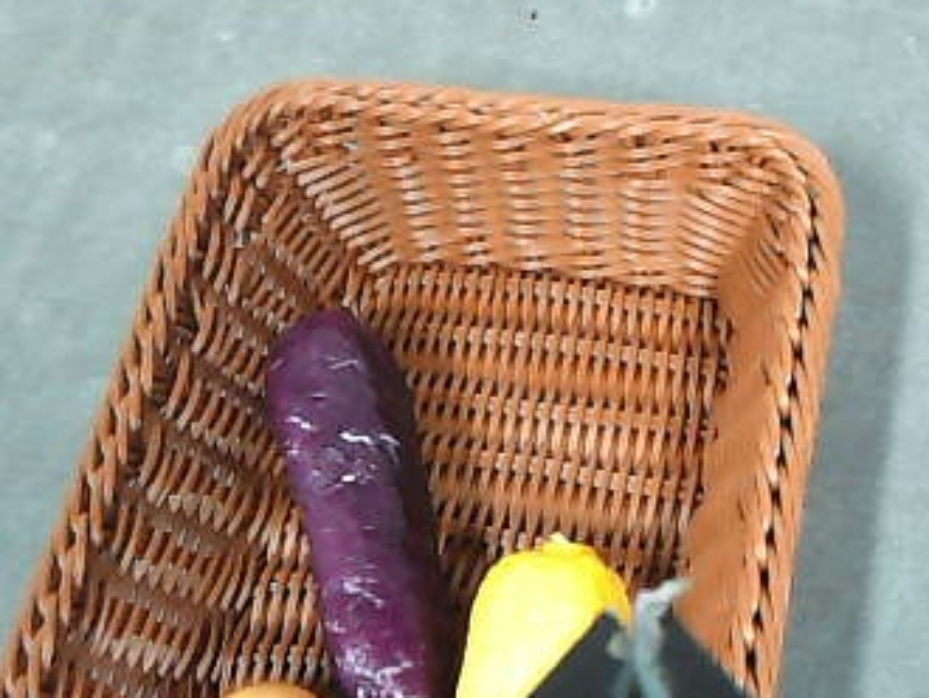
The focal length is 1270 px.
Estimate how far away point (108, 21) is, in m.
0.494
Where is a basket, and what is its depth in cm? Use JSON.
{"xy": [601, 282], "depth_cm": 41.6}
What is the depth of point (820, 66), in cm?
45.5
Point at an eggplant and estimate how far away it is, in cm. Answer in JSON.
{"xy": [336, 395], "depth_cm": 35.0}
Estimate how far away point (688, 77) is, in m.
0.459
